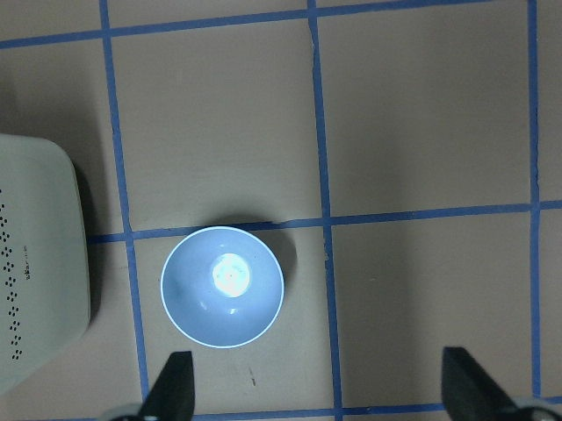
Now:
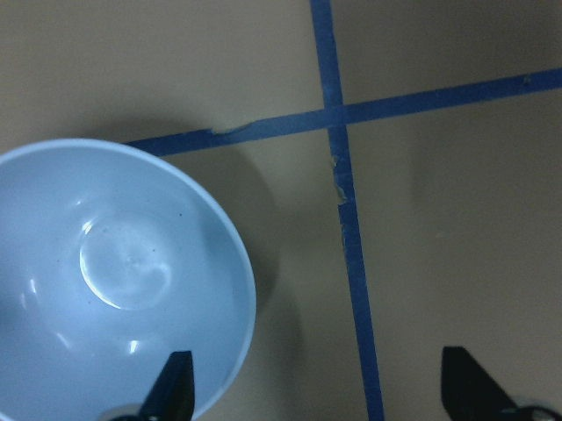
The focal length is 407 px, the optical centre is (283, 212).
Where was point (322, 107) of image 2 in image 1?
[321, 216]
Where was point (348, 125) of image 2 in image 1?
[331, 226]
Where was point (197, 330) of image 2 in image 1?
[258, 308]
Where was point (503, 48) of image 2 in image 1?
[400, 199]
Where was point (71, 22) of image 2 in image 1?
[222, 176]
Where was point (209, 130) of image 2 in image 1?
[271, 222]
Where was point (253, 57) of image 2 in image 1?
[293, 195]
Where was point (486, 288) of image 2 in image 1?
[392, 305]
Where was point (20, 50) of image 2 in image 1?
[200, 185]
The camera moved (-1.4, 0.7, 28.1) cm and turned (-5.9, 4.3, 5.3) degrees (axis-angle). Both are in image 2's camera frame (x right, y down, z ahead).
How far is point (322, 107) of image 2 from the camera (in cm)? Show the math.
Same point in image 1: (321, 216)
Lens distortion: small
Corrected for the turn = (321, 216) rotated by (5.9, -4.3, -5.3) degrees = (289, 172)
Shift in y = 172 - 107 = 65 px
Pixels from centre = 172 - 212 = -40 px
Depth = (focal length * move down - pixels from centre * move ahead) / shift = (407 * 0.7 - (-40) * 28.1) / 65 = (284.9 - (-1124)) / 65 = 1408.9 / 65 = 21.7 cm
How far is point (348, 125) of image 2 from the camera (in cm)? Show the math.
Same point in image 1: (331, 226)
Lens distortion: small
Corrected for the turn = (331, 226) rotated by (5.9, -4.3, -5.3) degrees = (299, 181)
Shift in y = 181 - 125 = 56 px
Pixels from centre = 181 - 212 = -31 px
Depth = (focal length * move down - pixels from centre * move ahead) / shift = (407 * 0.7 - (-31) * 28.1) / 56 = (284.9 - (-871.1)) / 56 = 1156 / 56 = 20.6 cm
